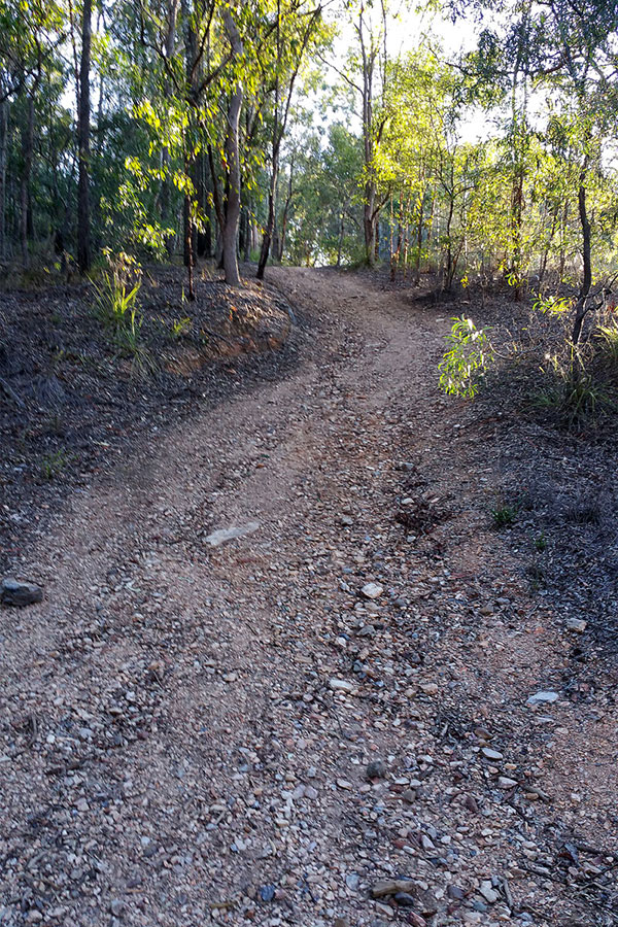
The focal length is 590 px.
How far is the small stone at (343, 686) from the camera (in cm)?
361.7
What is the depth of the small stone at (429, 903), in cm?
236.3
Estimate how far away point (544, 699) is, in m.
3.35
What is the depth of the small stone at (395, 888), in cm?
242.2
